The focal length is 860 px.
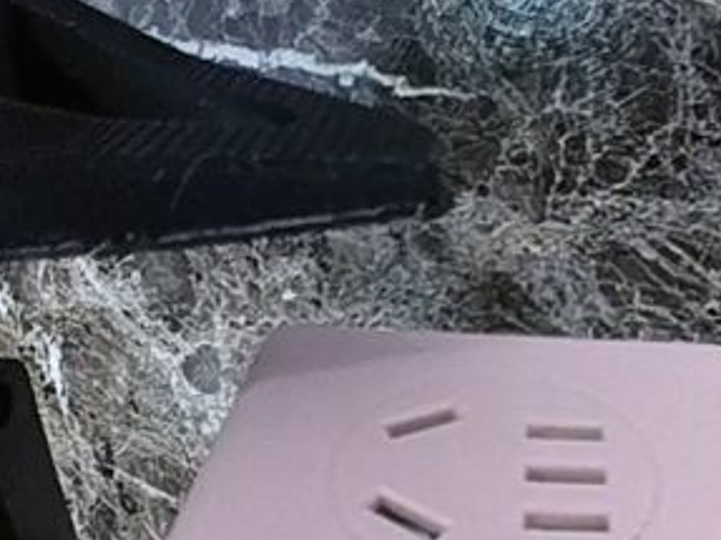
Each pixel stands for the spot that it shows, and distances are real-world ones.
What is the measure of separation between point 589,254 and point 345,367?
0.387 feet

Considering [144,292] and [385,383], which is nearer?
[385,383]

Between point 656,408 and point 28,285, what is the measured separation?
0.929ft

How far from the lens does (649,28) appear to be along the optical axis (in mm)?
184

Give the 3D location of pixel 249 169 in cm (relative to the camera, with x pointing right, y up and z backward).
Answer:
(-1.0, 0.9, -7.7)

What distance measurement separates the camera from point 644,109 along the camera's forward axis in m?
0.19

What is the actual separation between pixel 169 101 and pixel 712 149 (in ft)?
0.43

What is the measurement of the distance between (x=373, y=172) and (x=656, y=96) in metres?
0.13

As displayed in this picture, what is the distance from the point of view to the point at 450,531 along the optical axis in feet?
0.23

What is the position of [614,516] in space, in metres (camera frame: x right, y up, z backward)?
(0.022, -0.022, -0.071)

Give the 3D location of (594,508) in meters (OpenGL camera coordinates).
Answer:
(0.020, -0.021, -0.072)

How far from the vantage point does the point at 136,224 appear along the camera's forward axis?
0.241 ft

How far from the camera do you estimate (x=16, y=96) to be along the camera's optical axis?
4.07 inches

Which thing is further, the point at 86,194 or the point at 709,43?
the point at 709,43

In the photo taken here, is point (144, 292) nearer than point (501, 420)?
No

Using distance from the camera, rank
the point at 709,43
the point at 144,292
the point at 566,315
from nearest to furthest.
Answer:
the point at 709,43, the point at 566,315, the point at 144,292

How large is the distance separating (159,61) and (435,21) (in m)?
0.13

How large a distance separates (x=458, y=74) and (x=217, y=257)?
95 millimetres

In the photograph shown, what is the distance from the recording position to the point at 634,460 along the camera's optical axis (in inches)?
3.02

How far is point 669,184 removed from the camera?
18.5 cm

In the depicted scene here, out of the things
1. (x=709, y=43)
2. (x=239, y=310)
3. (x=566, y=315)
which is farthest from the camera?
(x=239, y=310)

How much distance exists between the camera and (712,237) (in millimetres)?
181

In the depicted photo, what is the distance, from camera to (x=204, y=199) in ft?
0.25
